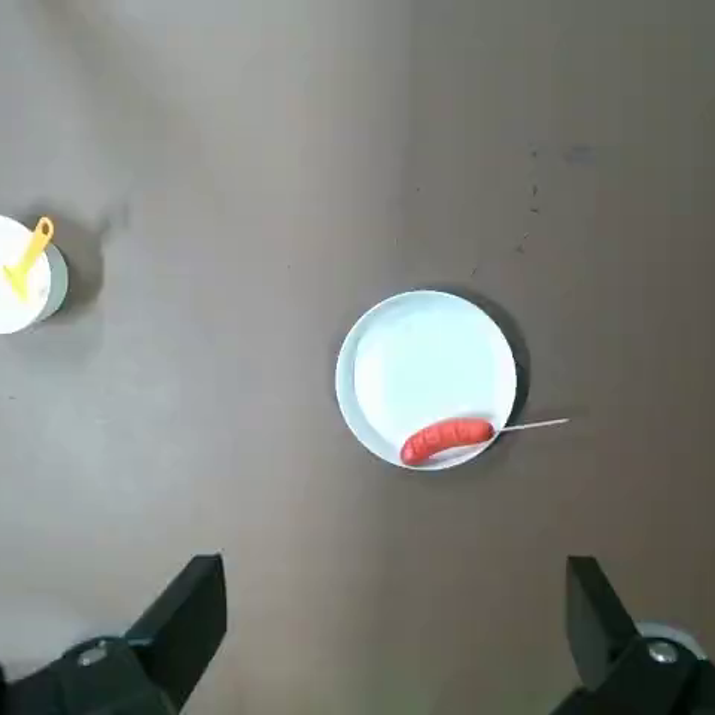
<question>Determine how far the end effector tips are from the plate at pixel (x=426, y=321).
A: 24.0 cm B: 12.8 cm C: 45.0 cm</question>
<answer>C</answer>
